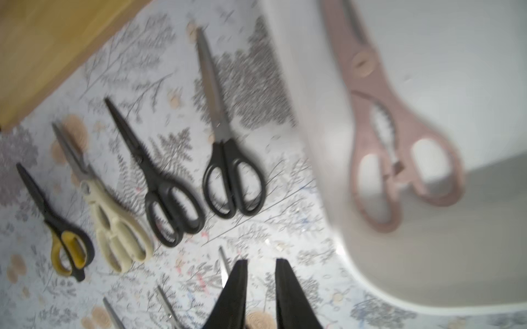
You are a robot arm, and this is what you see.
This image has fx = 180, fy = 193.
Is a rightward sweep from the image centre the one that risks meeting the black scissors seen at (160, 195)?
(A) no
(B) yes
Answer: A
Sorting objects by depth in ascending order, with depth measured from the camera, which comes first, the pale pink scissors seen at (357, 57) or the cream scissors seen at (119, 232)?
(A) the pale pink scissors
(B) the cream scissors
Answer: A
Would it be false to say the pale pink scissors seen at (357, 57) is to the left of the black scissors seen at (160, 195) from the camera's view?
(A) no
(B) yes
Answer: B
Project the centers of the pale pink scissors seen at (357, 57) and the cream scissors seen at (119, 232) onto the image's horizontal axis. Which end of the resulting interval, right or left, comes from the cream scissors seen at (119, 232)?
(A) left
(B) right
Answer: A
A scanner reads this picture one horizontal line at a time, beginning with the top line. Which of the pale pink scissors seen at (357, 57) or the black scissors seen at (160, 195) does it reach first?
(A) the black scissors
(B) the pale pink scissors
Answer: B
